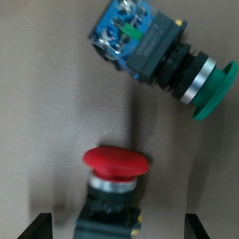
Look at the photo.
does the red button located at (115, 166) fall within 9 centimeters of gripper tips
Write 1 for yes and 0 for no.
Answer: 1
